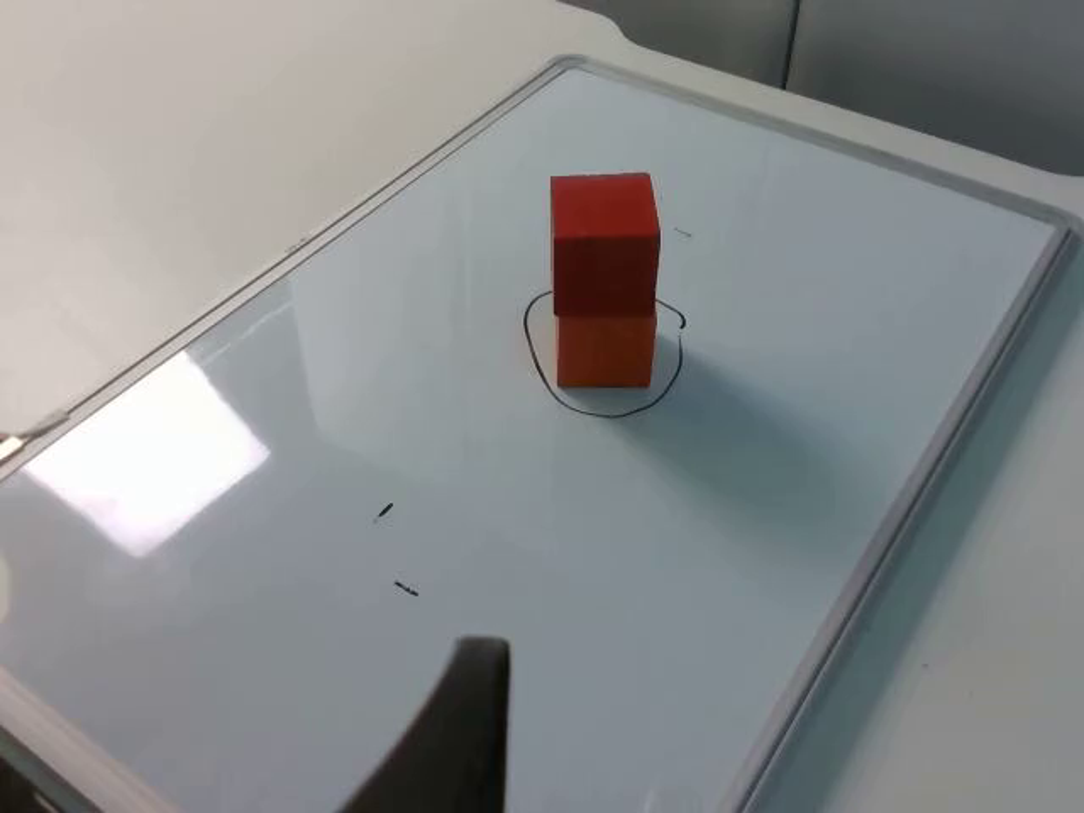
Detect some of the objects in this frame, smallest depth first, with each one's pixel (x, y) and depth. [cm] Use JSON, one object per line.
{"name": "whiteboard", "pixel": [244, 575], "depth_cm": 46.8}
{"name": "red cube", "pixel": [605, 232], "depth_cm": 47.4}
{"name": "orange cube", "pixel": [591, 351], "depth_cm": 52.2}

